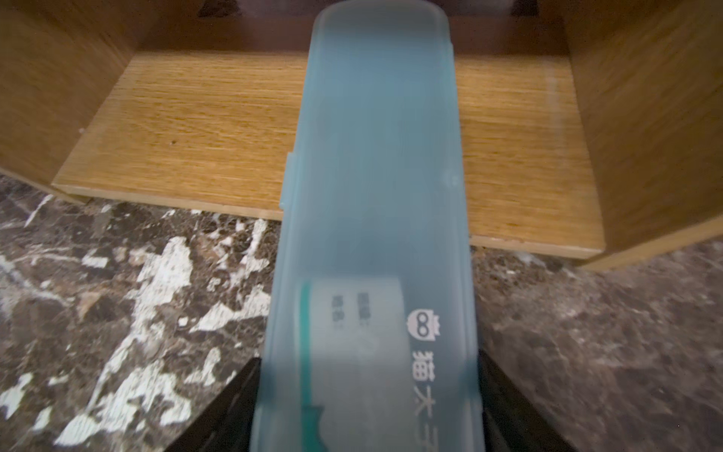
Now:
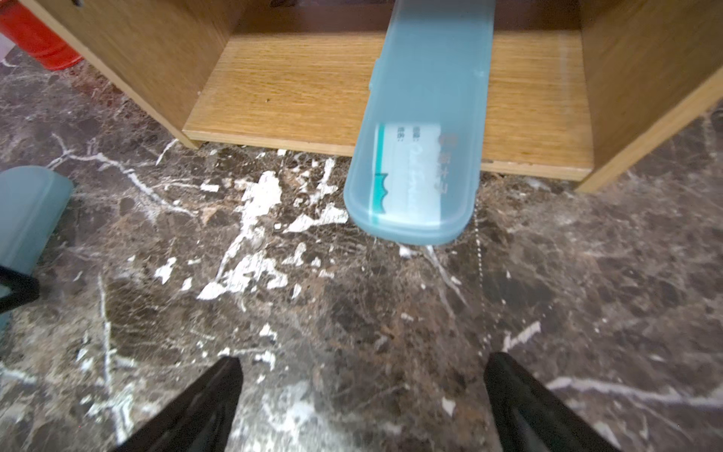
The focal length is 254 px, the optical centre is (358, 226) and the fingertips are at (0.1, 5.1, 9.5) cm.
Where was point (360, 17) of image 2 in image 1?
[302, 33]
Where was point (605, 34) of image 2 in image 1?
[608, 66]
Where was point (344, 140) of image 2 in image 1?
[272, 202]
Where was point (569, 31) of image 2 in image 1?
[556, 57]
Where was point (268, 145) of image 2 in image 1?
[172, 204]
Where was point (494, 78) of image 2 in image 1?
[467, 117]
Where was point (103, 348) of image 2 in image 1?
out of view
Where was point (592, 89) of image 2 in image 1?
[594, 136]
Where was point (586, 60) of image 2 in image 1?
[580, 96]
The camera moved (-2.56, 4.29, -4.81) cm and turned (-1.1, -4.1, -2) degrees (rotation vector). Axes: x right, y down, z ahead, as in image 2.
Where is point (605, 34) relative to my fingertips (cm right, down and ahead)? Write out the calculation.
In image 1: (608, 66)
Lens distortion: small
With the camera's turn undone = (608, 66) rotated by (1.1, 4.1, 2) degrees = (656, 56)
Disparity in x = 656 - 605 = 51 px
Pixels from centre = 656 - 358 = 298 px
Depth = (focal length · move right - pixels from centre · move ahead) / disparity = (254 · (-2.56) - 298 · (-4.81)) / 51 = (-650.24 - (-1433.38)) / 51 = 783.14 / 51 = 15.4 cm
Right of the camera ≈ 15.1 cm
Down from the camera ≈ -10.9 cm
Offset = (right, down, depth) - fingertips = (15.1, -10.9, 15.4) - (0.1, 5.1, 9.5) = (15.0, -16.0, 5.9) cm
Between the fingers? no
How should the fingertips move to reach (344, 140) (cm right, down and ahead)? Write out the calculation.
In image 1: (272, 202)
Lens distortion: small, but non-square pixels can throw off triangulation
Depth ≈ 18.6 cm
Right of the camera ≈ -1.0 cm
Down from the camera ≈ -5.9 cm
Offset = (right, down, depth) - fingertips = (-1.0, -5.9, 18.6) - (0.1, 5.1, 9.5) = (-1.1, -11.0, 9.1) cm
Between the fingers? no
